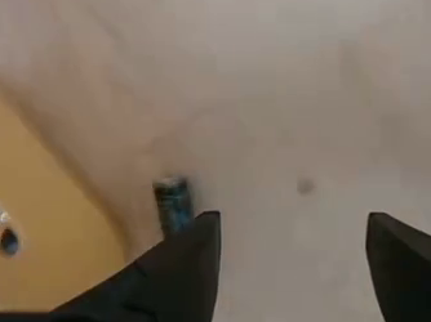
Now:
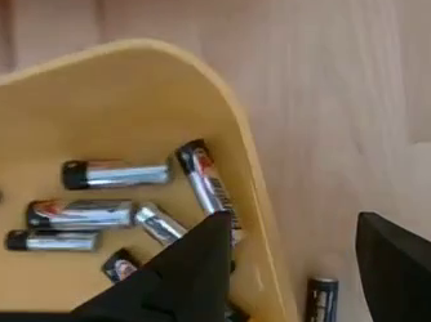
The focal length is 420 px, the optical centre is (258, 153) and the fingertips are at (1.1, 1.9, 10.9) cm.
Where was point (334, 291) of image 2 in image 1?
[181, 192]
